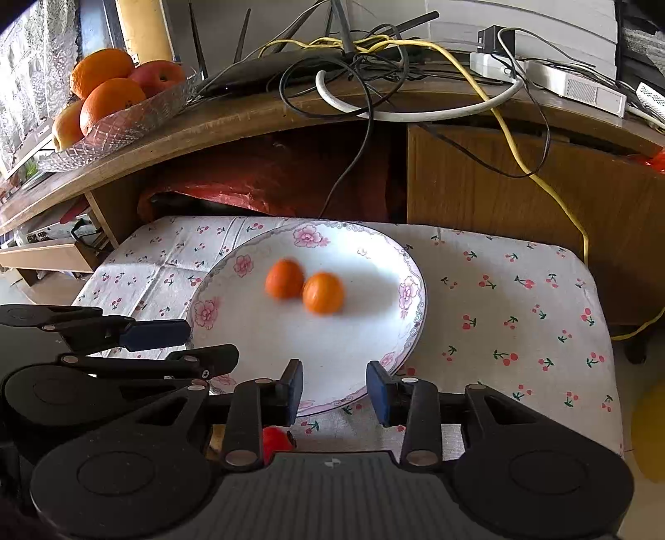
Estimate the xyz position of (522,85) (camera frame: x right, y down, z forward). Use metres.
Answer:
(0.168, -0.186, 0.190)

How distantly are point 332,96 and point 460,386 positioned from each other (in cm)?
23.5

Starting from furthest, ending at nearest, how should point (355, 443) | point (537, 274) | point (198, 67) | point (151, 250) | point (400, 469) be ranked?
point (198, 67) > point (151, 250) > point (537, 274) > point (355, 443) > point (400, 469)

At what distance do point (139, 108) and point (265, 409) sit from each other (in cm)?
30.4

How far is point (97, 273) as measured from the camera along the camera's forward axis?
333 mm

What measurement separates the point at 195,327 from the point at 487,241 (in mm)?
267

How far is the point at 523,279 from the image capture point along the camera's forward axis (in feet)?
0.77

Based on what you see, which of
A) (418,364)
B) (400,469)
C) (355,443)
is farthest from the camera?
(418,364)

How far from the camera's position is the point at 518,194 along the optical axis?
24.2cm

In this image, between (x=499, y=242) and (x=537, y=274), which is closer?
(x=537, y=274)

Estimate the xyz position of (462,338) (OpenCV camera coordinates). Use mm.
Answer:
(96, 34, 215)

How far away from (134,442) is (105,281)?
375mm

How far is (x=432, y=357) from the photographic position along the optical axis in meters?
0.21

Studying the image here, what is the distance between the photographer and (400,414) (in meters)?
0.10

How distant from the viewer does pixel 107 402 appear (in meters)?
0.08

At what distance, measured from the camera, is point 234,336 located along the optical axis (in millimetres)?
238

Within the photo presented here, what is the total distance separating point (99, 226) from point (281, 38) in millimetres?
428

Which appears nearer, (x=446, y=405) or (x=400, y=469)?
(x=400, y=469)

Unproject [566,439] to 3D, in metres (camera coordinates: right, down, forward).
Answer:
(0.055, 0.035, 0.052)

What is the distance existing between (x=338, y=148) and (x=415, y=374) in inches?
13.09

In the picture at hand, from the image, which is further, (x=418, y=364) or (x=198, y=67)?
(x=198, y=67)

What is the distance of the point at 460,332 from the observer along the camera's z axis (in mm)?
219

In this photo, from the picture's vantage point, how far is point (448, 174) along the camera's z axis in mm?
250
